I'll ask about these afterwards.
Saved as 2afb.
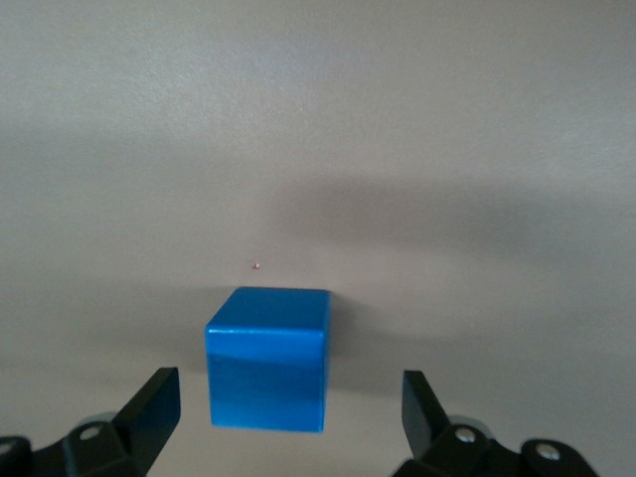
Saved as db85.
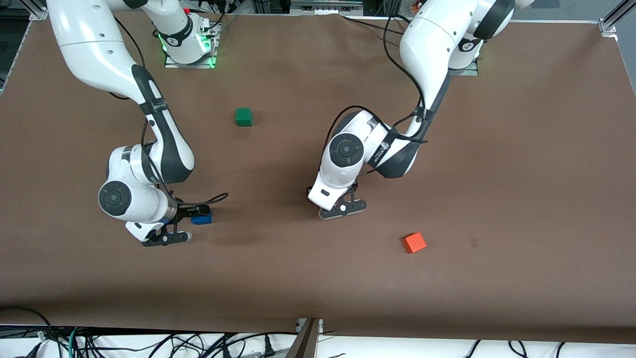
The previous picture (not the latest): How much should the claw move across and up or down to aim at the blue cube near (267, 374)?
left 1.1 centimeters, up 0.5 centimeters
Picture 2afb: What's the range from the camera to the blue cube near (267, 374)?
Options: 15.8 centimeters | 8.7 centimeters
15.8 centimeters
